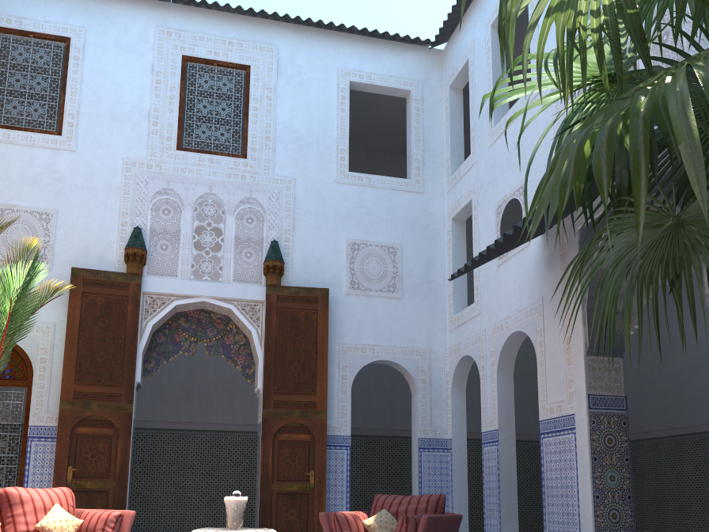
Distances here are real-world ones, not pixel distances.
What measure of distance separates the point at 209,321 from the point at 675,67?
197 inches

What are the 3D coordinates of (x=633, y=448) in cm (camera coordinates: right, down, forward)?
(362, 235, 878)

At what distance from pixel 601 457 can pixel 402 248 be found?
3.17 metres

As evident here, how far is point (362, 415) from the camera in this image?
856 centimetres

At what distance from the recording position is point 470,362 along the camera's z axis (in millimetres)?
6372

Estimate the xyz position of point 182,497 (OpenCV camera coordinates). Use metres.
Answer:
(-2.00, 2.66, 7.72)

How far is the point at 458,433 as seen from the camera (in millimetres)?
6326

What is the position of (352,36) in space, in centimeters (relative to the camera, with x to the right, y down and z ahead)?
(-2, -229, 745)

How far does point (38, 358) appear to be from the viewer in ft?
18.7

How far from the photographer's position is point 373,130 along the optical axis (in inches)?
364

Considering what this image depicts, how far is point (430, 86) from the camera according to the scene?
296 inches

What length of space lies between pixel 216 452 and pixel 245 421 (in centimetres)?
50

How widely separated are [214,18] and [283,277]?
265 centimetres

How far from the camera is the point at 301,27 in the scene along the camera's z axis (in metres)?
7.33

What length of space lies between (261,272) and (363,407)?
2940mm

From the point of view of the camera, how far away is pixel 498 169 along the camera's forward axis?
601 cm

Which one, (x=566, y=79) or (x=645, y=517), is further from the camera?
(x=645, y=517)

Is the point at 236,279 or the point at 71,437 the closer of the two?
the point at 71,437

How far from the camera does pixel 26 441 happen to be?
5.46m

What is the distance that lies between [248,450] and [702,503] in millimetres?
5216

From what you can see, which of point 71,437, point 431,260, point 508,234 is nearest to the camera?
point 508,234

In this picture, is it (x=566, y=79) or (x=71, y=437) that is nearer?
(x=566, y=79)

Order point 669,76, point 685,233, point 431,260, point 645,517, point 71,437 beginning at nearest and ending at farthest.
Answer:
point 669,76 < point 685,233 < point 71,437 < point 431,260 < point 645,517
